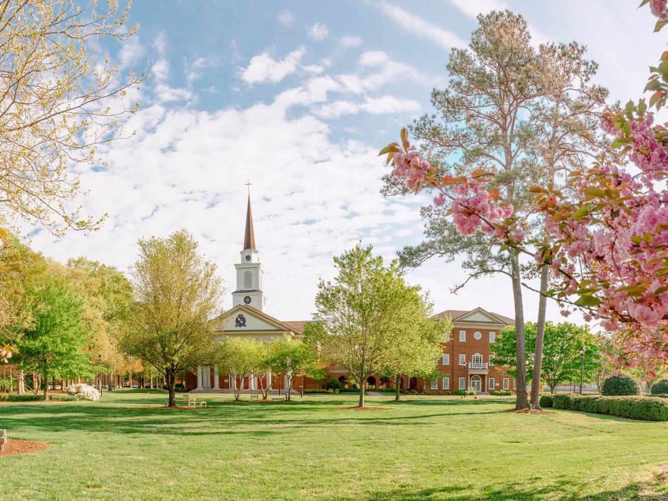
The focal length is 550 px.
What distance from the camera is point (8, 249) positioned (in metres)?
15.6

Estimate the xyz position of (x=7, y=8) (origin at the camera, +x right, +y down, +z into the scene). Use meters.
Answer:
(-7.34, -5.42, 12.00)

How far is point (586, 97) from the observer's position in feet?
72.5

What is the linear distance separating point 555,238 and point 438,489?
5.45 meters

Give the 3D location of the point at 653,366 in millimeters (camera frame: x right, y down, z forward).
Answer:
(6205, 2260, 10880)

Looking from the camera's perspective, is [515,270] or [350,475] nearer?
[350,475]

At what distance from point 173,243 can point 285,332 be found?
28.7 metres

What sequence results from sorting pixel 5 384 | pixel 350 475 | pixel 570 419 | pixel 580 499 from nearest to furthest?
pixel 580 499 < pixel 350 475 < pixel 570 419 < pixel 5 384

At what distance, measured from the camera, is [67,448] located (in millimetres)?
13163

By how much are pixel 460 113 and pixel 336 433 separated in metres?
14.6

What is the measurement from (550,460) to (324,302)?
17.6 metres

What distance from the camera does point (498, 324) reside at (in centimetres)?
6121

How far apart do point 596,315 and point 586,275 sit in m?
0.57

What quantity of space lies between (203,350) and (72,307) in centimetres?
992

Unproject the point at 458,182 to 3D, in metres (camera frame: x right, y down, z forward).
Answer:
(0.87, -0.48, 3.88)

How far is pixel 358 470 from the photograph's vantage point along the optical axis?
35.7ft

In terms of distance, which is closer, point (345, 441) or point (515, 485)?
point (515, 485)

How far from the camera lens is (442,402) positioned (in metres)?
38.6

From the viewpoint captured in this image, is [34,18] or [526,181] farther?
[526,181]

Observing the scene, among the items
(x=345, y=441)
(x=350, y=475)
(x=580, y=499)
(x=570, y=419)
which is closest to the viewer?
(x=580, y=499)

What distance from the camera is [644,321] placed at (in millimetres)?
3048

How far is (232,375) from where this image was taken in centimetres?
5393

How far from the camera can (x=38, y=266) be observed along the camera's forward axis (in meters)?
30.4
